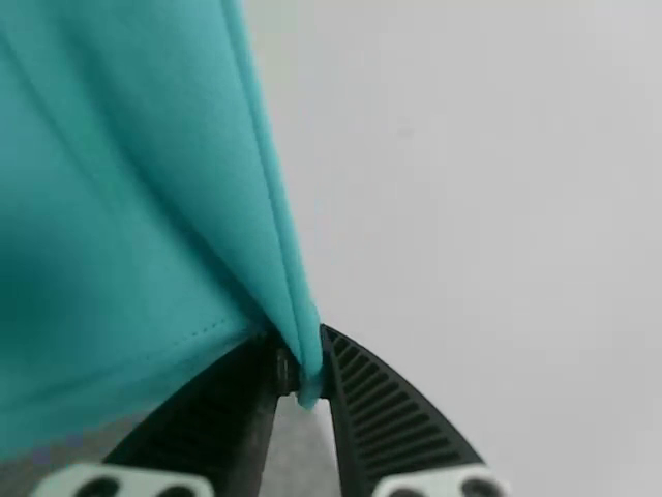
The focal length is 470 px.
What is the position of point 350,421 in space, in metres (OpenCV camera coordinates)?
(0.002, 0.035, 0.094)

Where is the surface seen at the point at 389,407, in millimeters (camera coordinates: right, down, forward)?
(10, 33, 96)

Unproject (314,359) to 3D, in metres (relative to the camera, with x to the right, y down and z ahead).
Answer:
(-0.007, 0.030, 0.125)

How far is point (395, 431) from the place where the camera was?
0.295ft

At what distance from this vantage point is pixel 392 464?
8.2 cm

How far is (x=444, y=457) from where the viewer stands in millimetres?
83

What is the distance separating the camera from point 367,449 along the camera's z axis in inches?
3.35

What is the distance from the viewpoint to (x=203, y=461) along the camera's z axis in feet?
0.263

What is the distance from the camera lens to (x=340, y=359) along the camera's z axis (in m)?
0.115

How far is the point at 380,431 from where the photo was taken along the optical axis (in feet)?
0.294

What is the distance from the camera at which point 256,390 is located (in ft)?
0.335

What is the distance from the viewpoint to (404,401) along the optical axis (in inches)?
3.84
